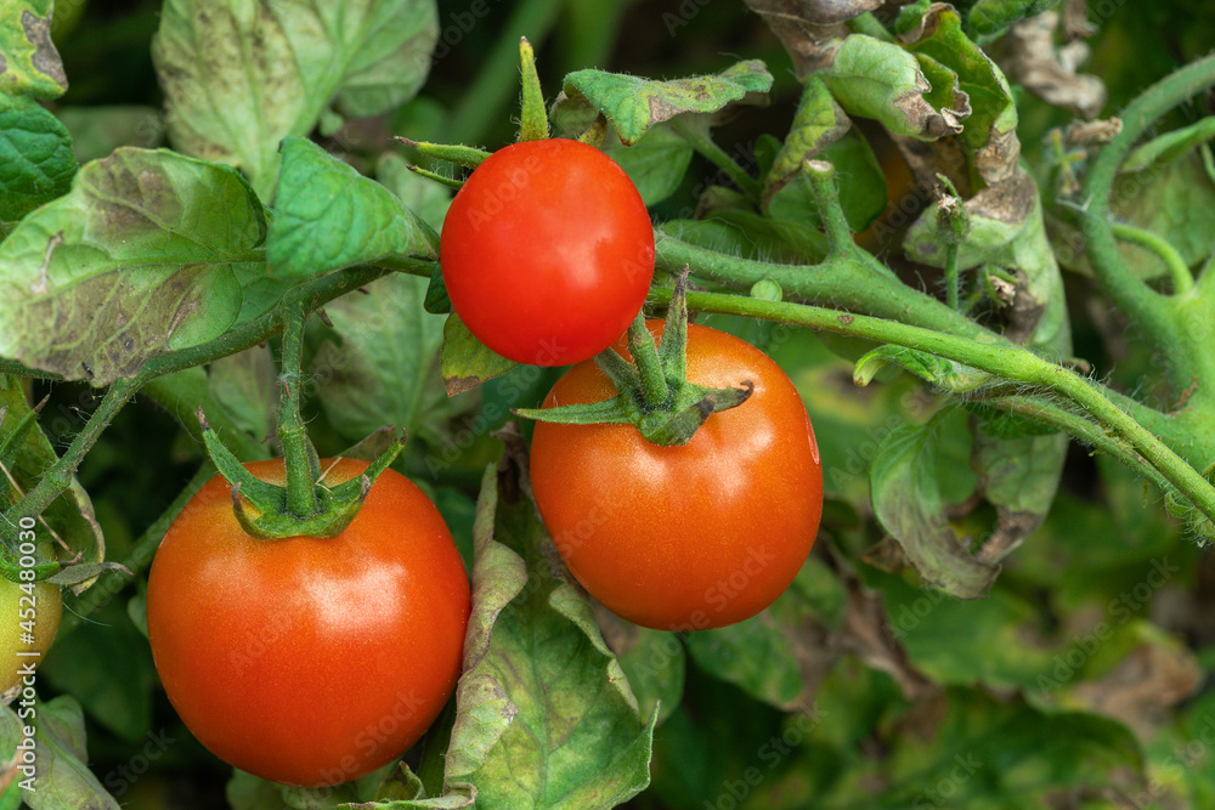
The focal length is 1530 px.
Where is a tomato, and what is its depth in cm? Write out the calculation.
Pixel: (310, 632)
Endpoints: (152, 653), (468, 610)
Size in pixels = √((468 - 152)² + (653 - 610)²) = 319 px
True size ≈ 5.3 cm
Depth = focal length · true size / size in pixels = 1530 · 5.3 / 319 = 25.4 cm
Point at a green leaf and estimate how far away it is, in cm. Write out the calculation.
Pixel: (663, 96)
Endpoints: (557, 106), (770, 86)
Size in pixels = √((770 - 557)² + (106 - 86)²) = 214 px
True size ≈ 3.4 cm
Depth = focal length · true size / size in pixels = 1530 · 3.4 / 214 = 24.3 cm
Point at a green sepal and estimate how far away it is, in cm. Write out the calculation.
Pixel: (644, 390)
Endpoints: (515, 414), (751, 380)
Size in pixels = √((751 - 515)² + (414 - 380)²) = 238 px
True size ≈ 3.9 cm
Depth = focal length · true size / size in pixels = 1530 · 3.9 / 238 = 25.1 cm
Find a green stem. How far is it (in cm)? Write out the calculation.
Pixel: (293, 418)
Endpoints: (290, 301), (300, 515)
Size in pixels = √((300 - 290)² + (515 - 301)²) = 214 px
True size ≈ 3.5 cm
Depth = focal length · true size / size in pixels = 1530 · 3.5 / 214 = 25.0 cm
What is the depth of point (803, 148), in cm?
28.3
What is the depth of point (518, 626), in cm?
28.7
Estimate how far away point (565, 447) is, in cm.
26.1
